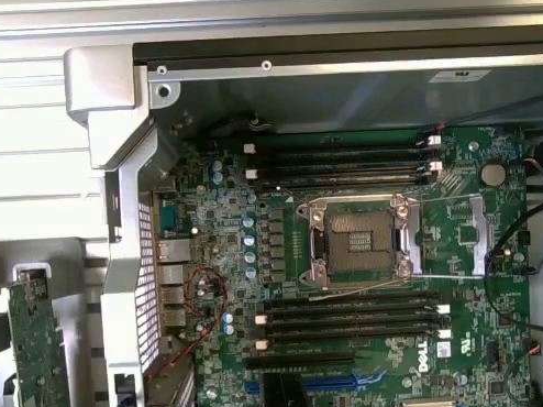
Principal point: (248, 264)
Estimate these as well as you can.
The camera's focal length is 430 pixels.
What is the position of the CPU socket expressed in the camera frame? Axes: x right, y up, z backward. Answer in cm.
(9.3, 2.5, -35.9)
